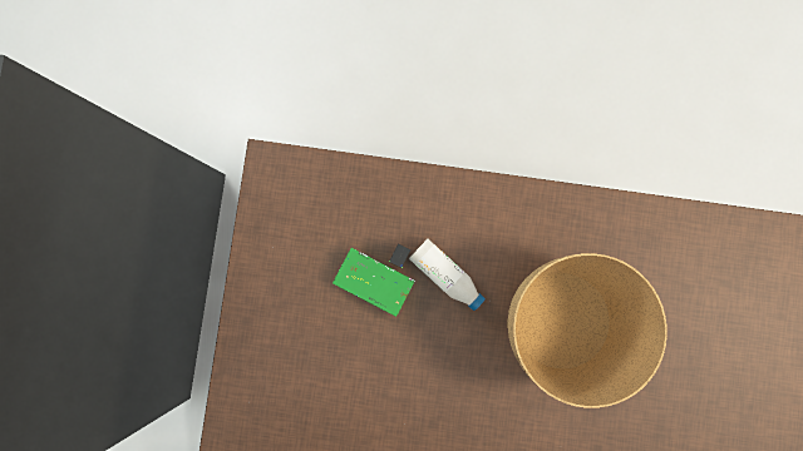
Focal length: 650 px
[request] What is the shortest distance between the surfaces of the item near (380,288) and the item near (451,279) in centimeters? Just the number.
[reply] 2.1
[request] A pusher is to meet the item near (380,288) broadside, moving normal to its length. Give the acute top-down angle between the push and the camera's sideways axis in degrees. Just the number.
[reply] 64
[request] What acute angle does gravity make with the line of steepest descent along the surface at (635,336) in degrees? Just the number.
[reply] 10
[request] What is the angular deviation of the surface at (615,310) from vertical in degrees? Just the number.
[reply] 19
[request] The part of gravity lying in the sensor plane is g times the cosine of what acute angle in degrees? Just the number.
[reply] 86
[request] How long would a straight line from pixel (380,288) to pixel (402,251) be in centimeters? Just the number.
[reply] 7.9
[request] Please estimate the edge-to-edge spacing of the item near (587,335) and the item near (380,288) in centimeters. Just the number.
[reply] 16.8
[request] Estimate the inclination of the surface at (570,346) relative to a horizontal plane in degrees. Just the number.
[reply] 0
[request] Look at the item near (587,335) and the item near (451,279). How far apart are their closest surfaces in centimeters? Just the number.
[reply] 4.7
